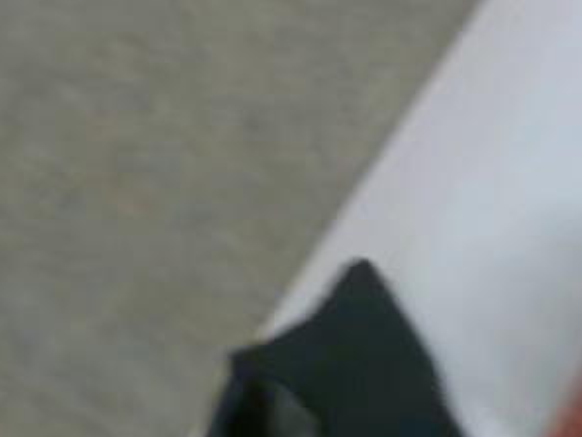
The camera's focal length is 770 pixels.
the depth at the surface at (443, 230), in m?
0.439m from the camera.

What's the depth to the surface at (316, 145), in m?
Around 0.626m.

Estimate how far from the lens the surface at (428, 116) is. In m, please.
It's roughly 0.578m from the lens.

